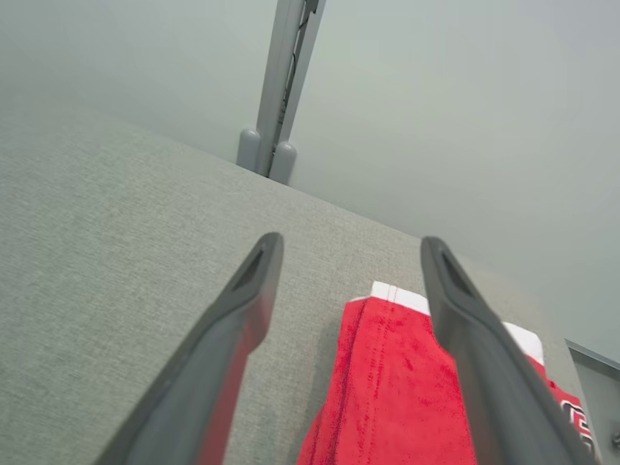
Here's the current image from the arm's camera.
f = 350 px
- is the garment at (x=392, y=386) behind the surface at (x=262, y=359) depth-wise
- No
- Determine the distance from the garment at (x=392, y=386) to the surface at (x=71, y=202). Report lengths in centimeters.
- 28.1 centimeters
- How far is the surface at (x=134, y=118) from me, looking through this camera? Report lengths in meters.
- 0.722 meters
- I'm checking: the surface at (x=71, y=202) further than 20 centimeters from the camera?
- Yes
